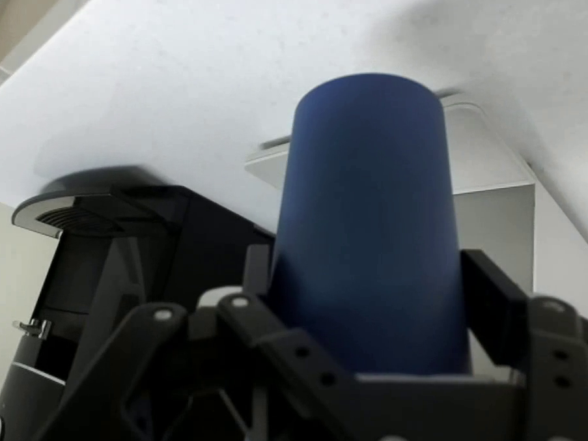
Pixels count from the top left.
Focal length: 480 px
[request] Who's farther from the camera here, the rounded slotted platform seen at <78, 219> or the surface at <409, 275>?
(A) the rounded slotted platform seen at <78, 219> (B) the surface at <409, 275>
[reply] A
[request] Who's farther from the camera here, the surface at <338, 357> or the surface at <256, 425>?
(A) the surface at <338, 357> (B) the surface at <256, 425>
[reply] A
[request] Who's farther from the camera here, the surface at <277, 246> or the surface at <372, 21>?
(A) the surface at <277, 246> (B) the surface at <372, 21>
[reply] B
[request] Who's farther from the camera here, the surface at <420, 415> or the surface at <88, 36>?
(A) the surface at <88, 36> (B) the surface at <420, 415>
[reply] A
